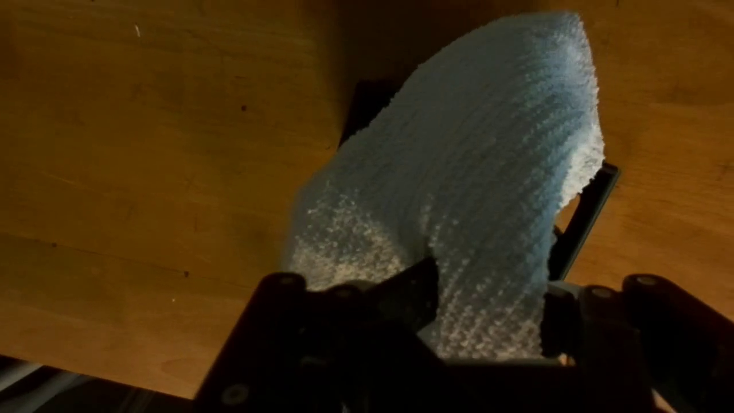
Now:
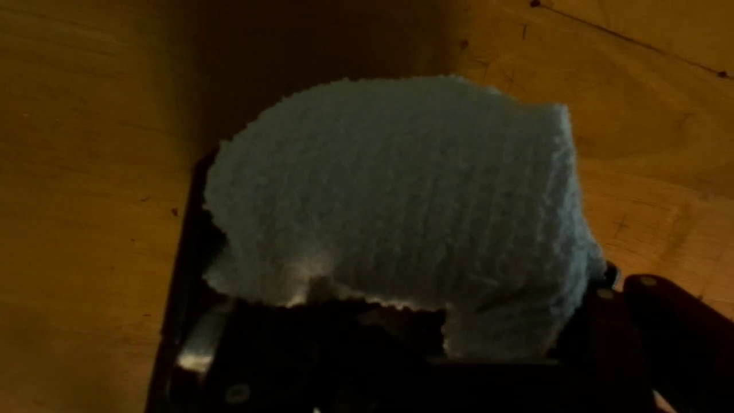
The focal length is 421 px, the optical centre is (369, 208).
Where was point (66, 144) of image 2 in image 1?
[284, 112]
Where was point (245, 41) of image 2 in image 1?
[393, 34]
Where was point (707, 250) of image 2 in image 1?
out of view
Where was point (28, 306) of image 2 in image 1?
[261, 216]
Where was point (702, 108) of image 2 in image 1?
out of view
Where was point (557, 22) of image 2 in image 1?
out of view
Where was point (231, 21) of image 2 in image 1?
[384, 21]
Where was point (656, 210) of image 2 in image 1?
out of view
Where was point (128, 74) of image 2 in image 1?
[320, 64]
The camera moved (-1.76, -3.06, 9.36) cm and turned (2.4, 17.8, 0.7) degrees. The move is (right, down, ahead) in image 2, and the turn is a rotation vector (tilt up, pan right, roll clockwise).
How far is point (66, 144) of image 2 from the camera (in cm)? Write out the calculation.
In image 1: (284, 112)
Lens distortion: small
With the camera's turn undone = (284, 112) rotated by (-2.4, -17.8, -0.7) degrees = (134, 122)
Disparity in x = 134 - 66 = 68 px
Pixels from centre = 134 - 369 = -235 px
Depth = (focal length * move right - pixels from centre * move ahead) / disparity = (421 * (-1.76) - (-235) * 9.36) / 68 = (-740.96 - (-2199.6)) / 68 = 1458.64 / 68 = 21.5 cm
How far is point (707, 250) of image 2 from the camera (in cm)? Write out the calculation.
In image 1: out of view, so can't triangulate
Estimated depth ~ 31.7 cm
